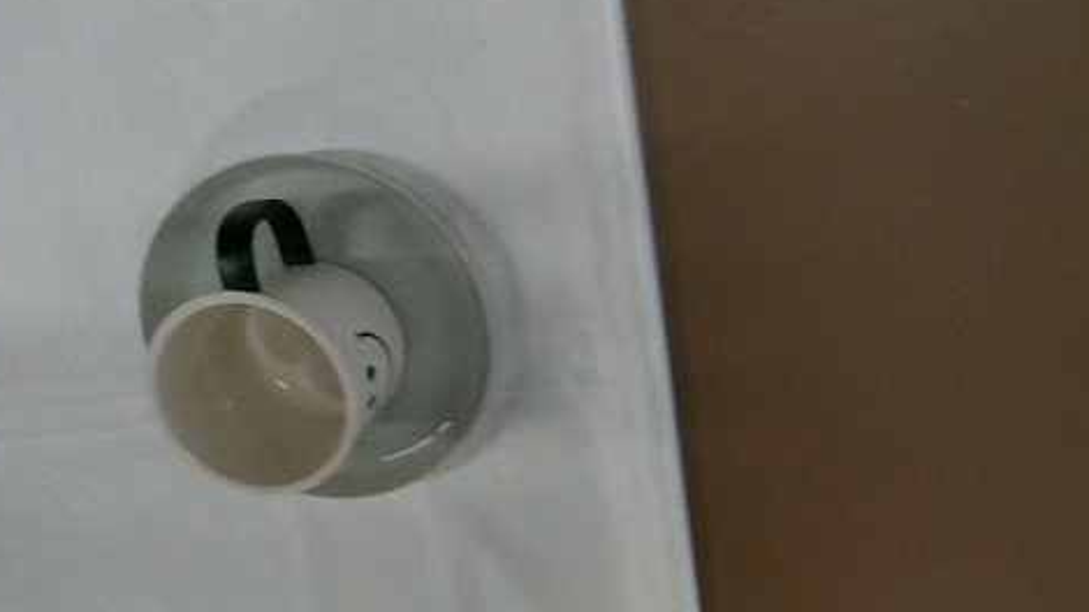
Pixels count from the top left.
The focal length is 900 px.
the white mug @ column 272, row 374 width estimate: 9.3 cm
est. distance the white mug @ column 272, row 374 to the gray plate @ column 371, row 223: 10.3 cm
